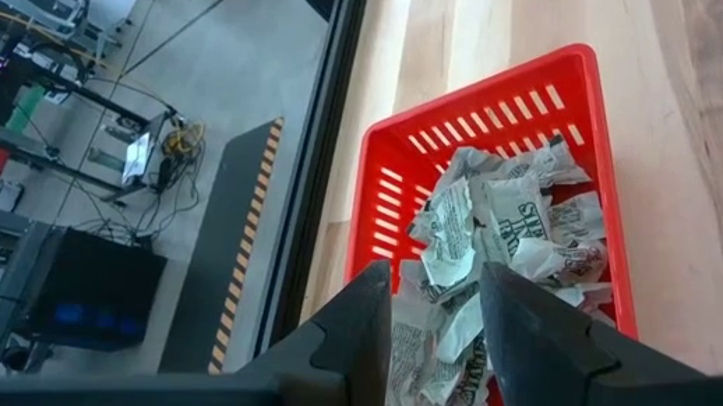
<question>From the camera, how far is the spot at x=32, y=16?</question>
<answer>It's roughly 454.1 cm from the lens.</answer>
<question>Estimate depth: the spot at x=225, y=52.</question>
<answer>About 304.7 cm from the camera.</answer>
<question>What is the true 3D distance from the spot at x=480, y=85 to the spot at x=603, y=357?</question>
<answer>They're about 14.8 cm apart.</answer>
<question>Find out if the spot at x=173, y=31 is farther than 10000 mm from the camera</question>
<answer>No.</answer>
